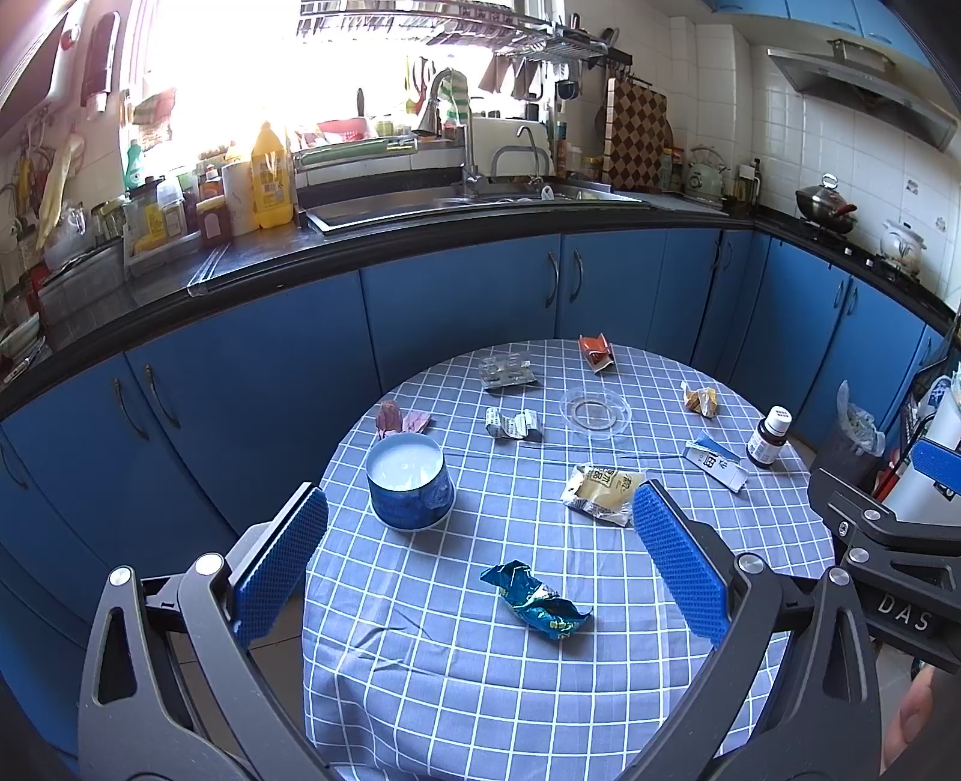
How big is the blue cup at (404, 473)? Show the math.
Actual size: about 9.1 cm
Edge pixels: (392, 435), (423, 529)
Size in pixels = sqrt((423 - 392)^2 + (529 - 435)^2) = 99 px
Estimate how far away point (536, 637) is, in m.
0.23
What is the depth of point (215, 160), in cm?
59.5
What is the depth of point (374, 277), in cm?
49.7
